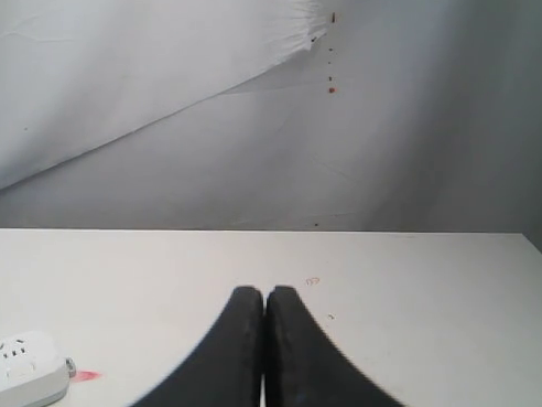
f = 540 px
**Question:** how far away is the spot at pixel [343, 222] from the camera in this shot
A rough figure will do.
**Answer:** 83 centimeters

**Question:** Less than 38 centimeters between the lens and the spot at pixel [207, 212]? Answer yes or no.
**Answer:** no

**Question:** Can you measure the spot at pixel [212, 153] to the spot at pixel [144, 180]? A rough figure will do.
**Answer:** 12 centimeters

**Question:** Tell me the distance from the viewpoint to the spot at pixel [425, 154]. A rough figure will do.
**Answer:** 76 centimeters

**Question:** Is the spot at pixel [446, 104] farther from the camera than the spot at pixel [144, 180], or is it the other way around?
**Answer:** the spot at pixel [144, 180]

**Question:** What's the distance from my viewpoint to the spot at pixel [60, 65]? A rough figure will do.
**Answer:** 76 centimeters

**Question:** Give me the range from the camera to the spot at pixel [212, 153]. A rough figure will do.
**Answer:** 81 centimeters

